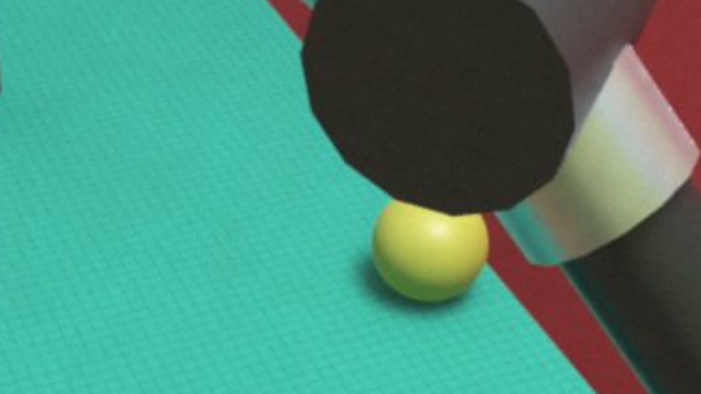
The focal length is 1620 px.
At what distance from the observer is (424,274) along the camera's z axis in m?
0.936

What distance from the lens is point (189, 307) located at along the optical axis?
3.136 feet

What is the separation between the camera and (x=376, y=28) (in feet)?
1.509

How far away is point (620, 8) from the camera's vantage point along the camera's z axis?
480 mm

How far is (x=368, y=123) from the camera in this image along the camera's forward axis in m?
0.478
